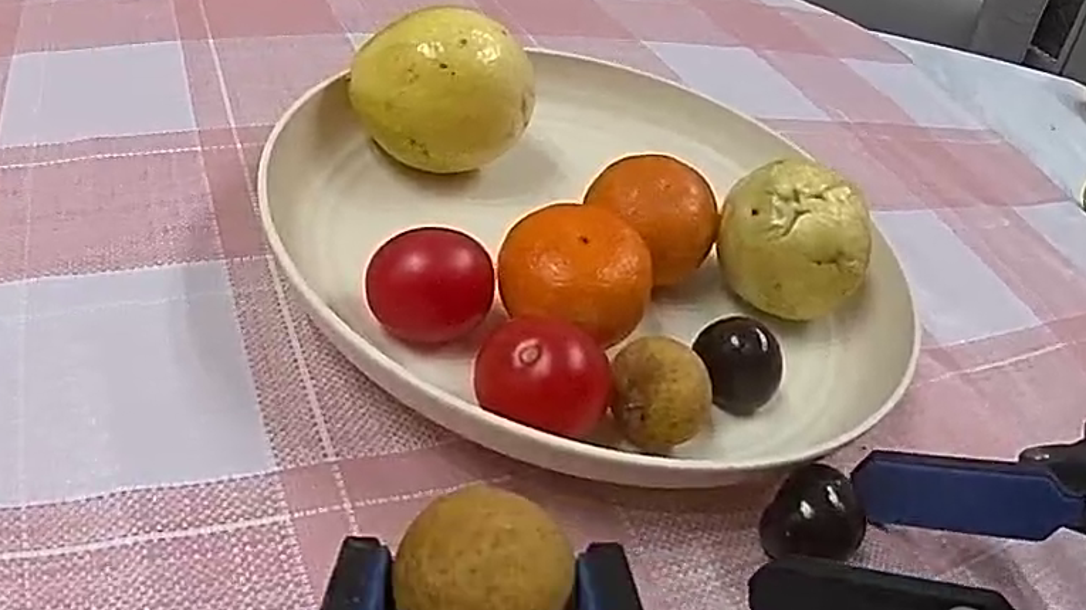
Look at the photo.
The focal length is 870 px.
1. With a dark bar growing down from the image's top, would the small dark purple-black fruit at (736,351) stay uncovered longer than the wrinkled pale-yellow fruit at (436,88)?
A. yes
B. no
A
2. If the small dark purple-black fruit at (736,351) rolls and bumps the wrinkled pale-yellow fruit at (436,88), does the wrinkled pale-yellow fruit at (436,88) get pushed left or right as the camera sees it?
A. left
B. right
A
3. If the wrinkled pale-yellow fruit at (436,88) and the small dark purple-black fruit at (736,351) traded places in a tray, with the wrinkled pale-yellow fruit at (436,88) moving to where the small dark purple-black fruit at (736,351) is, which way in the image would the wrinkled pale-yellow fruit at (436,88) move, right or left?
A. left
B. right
B
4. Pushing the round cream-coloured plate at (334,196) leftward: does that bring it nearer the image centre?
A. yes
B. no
B
